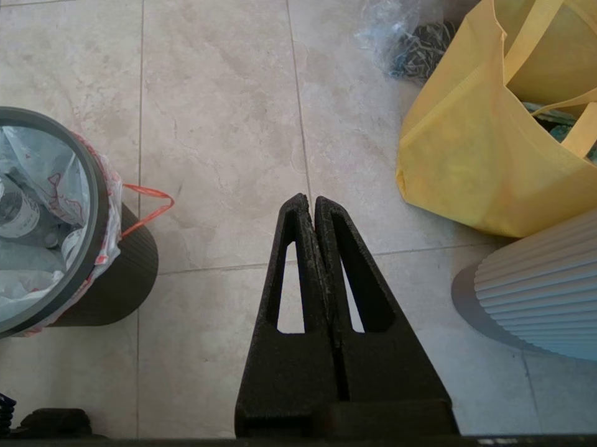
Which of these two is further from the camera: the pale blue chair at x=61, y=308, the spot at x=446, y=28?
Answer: not found
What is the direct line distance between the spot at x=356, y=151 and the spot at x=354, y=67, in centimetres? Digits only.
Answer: 18.0
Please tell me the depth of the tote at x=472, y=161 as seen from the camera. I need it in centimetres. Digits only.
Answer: 56.2
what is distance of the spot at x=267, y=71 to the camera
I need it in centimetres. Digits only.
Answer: 78.6
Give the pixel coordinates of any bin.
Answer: x=130, y=280
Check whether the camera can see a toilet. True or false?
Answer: false
